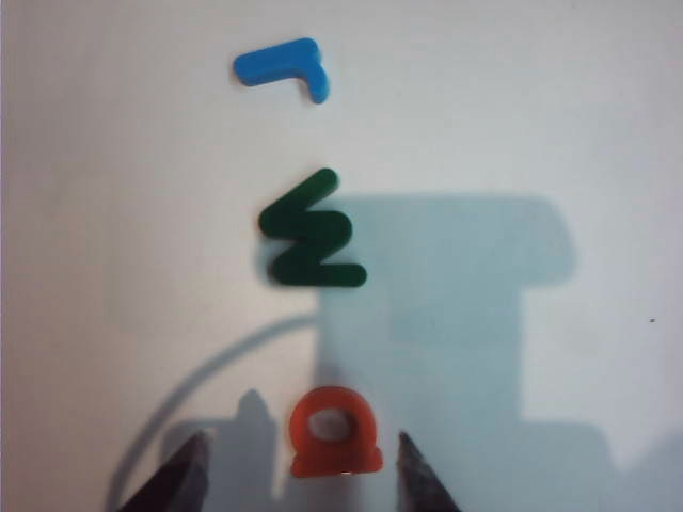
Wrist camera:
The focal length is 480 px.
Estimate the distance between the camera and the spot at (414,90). 13.4cm
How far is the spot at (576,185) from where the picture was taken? 13.0cm
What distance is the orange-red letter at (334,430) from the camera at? 12.8cm
